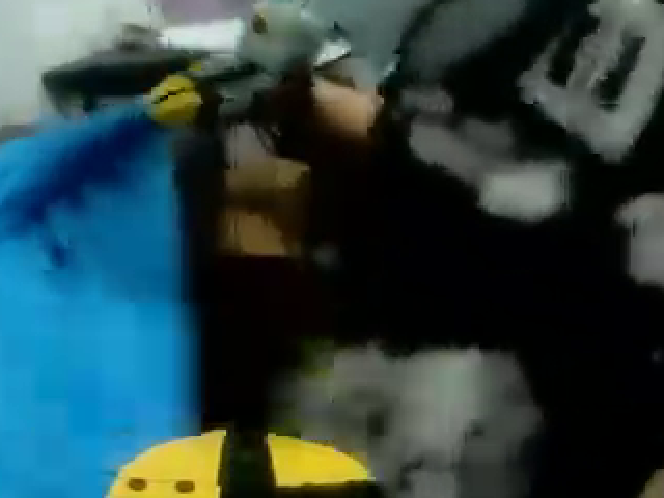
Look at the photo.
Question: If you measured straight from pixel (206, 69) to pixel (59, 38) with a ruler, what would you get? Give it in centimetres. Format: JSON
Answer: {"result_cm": 121.3}

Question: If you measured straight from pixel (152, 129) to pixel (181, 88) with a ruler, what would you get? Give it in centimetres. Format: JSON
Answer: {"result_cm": 4.5}

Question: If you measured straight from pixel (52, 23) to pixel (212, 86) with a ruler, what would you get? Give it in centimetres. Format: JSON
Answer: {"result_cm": 121.5}

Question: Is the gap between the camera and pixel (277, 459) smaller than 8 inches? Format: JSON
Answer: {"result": true}

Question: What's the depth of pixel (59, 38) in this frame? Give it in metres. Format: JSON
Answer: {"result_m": 1.133}

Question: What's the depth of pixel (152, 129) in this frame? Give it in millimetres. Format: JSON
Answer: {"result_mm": 338}

